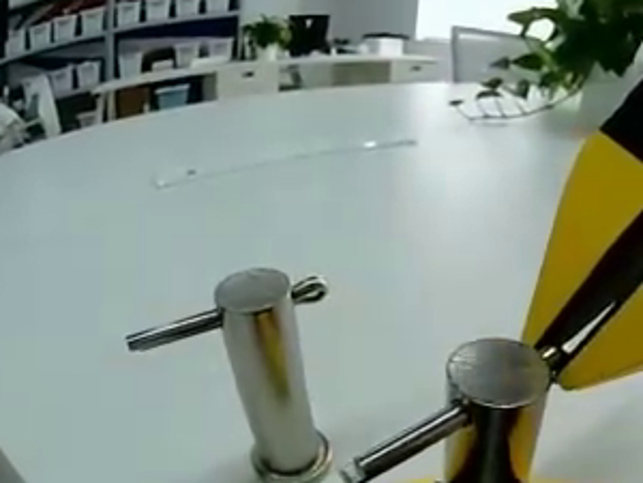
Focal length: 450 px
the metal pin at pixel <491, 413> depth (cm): 7.0
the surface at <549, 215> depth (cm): 30.5
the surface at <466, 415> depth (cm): 7.3
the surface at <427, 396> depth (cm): 15.6
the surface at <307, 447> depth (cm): 12.5
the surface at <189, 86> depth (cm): 440.9
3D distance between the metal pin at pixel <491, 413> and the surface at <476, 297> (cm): 15.0
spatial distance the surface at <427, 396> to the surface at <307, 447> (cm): 5.5
